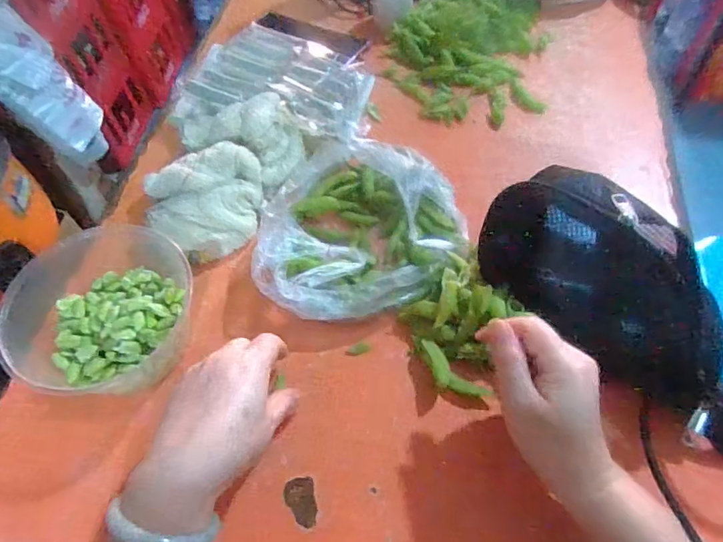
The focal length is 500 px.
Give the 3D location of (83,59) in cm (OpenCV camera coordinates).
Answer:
(-77.0, -58.6, 138.1)

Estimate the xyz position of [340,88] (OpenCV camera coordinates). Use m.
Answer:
(-0.023, -0.199, 0.544)

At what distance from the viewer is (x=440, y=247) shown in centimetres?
45.4

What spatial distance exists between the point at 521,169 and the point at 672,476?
0.32 m

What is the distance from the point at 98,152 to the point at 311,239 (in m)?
0.99

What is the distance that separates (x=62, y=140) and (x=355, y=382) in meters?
1.05

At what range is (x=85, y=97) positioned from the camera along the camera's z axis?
1.16 metres

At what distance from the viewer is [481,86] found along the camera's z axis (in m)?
0.60

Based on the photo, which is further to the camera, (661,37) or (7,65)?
(661,37)

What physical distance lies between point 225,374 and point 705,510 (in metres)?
0.36

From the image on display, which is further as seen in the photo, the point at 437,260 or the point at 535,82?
the point at 535,82

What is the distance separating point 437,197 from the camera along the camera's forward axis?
480mm

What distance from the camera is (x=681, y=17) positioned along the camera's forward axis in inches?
69.24

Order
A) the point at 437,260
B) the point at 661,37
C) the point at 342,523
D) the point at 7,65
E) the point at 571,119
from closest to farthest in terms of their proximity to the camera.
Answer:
1. the point at 342,523
2. the point at 437,260
3. the point at 571,119
4. the point at 7,65
5. the point at 661,37

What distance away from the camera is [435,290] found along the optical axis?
44.7 centimetres

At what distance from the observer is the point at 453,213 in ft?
1.58

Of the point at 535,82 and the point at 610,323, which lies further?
the point at 535,82

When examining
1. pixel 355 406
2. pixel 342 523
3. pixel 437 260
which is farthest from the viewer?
pixel 437 260

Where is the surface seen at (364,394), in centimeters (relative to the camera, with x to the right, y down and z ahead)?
(0.2, 10.2, 41.3)

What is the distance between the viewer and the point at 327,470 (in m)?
0.38

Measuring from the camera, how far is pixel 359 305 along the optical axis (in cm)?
43.0

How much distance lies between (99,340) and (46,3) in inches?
47.98

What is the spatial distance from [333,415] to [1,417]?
274mm
